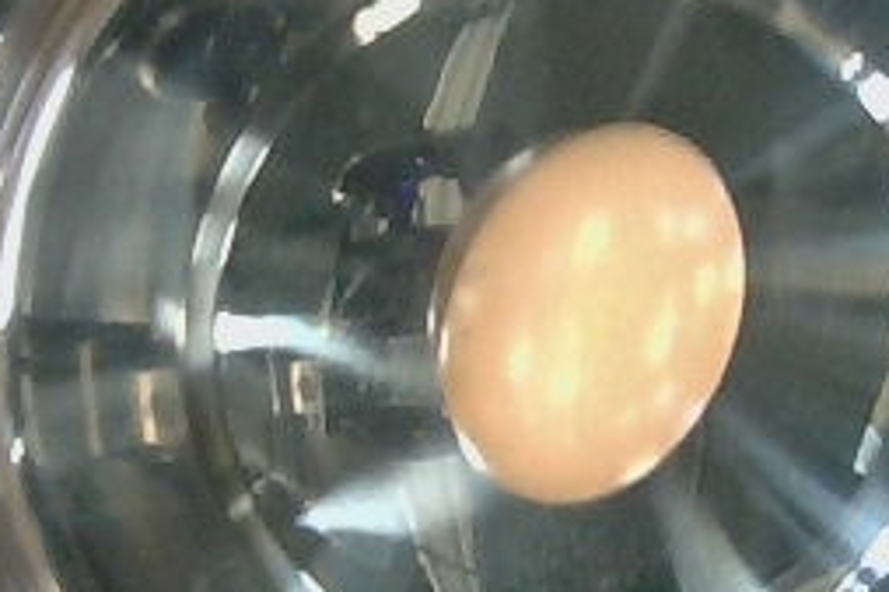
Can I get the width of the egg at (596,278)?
0.048 m

